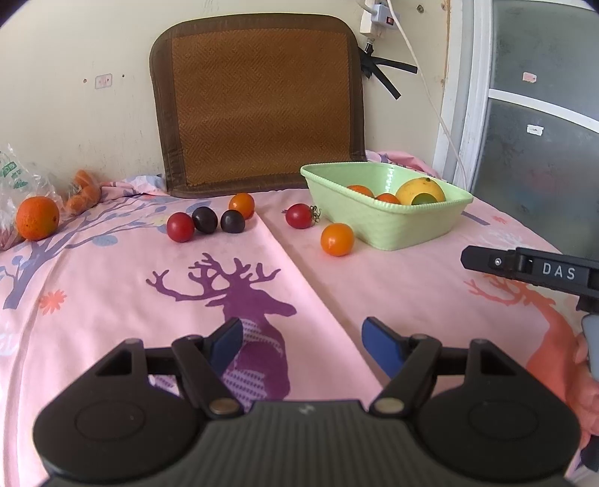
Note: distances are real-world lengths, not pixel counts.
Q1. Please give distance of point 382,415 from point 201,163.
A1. 48.7 cm

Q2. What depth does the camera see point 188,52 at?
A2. 33.6 cm

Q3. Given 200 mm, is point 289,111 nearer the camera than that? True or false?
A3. false

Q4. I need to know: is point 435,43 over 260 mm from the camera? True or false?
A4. true

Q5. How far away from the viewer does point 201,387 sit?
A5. 6.5 cm

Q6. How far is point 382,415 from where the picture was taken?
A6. 5.7 cm

